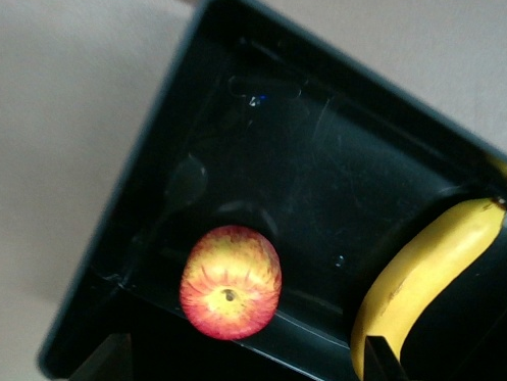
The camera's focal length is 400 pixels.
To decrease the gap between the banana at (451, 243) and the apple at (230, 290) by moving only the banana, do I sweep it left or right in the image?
left
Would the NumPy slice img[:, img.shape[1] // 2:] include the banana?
yes
